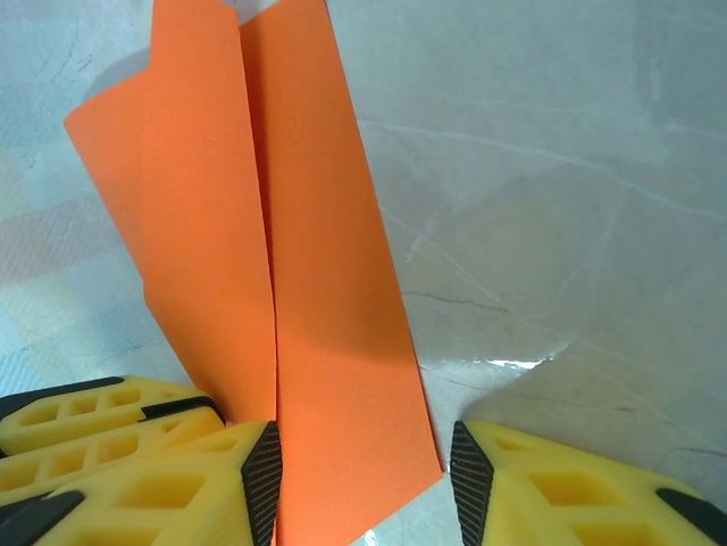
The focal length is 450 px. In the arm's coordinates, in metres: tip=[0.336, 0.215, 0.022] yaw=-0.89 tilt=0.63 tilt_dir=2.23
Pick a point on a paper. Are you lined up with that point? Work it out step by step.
Paper: pixel (359, 454)
Going straight down, the gripper lands at: (394, 411)
Error right in the image ≈ -0.009 m
Error up in the image ≈ -0.019 m
Image right, in the arm's axes = (cos(yaw), sin(yaw)) = (cos(-0.89), sin(-0.89)) = (0.629, -0.777)
Image up, in the arm's axes = (-sin(yaw), cos(yaw)) = (0.777, 0.629)
Move = error right × image right + error up × image up = -0.009 × (0.629, -0.777) + (-0.019) × (0.777, 0.629) = (-0.020, -0.005) m
New position = tip + move = (0.336, 0.215) + (-0.020, -0.005) = (0.316, 0.210) m
Length of the move = √((-0.020)² + (-0.005)²) = 0.021 m
Lined up (within 0.02 m)? 0.021 ≥ 0.02, so no
